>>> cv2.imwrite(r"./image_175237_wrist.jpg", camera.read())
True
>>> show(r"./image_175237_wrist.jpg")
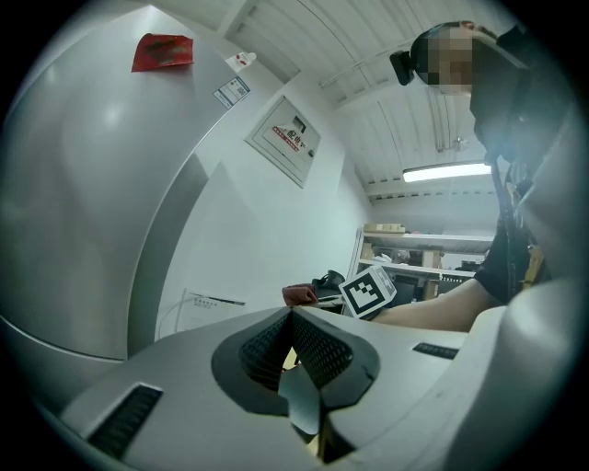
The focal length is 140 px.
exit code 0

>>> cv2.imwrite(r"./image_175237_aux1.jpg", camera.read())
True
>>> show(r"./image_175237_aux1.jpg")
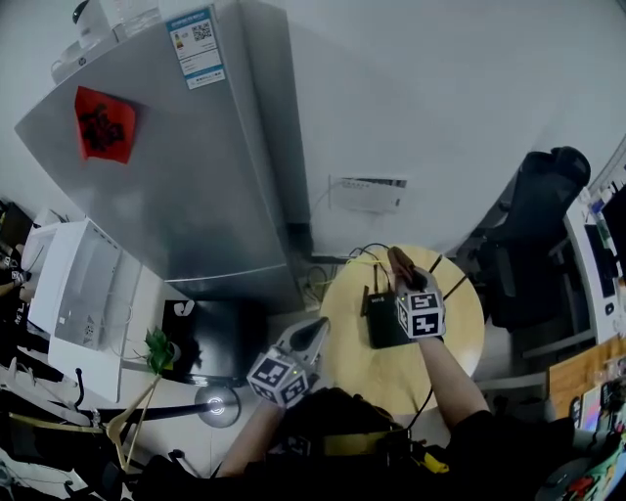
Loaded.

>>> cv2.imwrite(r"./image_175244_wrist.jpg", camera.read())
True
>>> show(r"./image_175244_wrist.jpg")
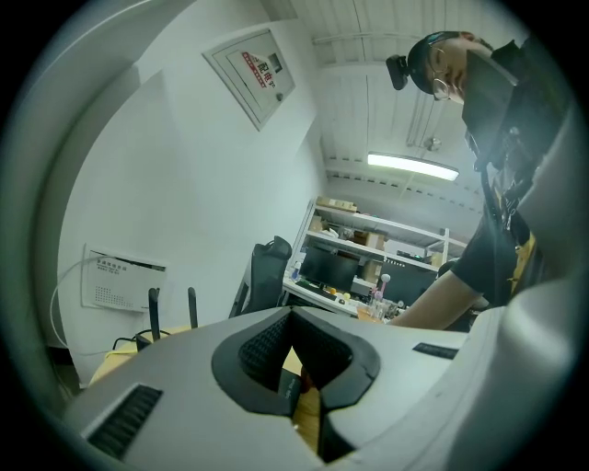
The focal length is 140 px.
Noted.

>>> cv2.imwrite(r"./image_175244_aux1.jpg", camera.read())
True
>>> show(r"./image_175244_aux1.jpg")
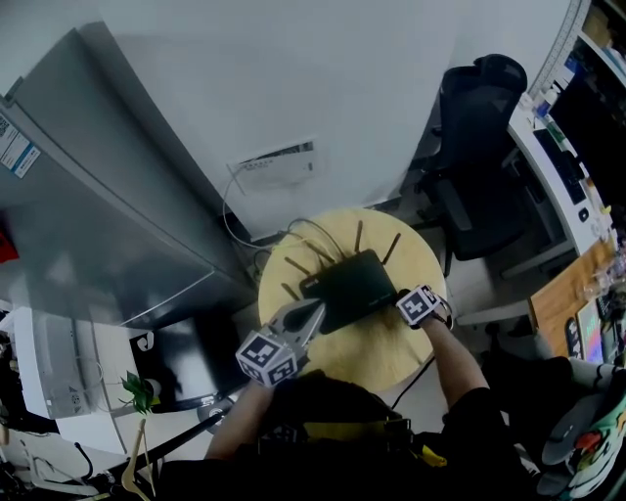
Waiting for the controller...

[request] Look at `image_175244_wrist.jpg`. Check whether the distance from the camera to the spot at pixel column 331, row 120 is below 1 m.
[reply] No
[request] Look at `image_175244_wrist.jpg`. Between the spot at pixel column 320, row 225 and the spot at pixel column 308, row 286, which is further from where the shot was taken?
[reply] The spot at pixel column 320, row 225
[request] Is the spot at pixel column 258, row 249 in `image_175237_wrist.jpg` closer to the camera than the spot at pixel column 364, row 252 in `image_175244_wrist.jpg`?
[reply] Yes
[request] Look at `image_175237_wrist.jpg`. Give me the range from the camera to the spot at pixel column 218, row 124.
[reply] 0.536 m
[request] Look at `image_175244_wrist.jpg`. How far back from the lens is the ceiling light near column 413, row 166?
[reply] 1.252 m
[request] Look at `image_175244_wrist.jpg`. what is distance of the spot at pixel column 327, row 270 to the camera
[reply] 1.515 m
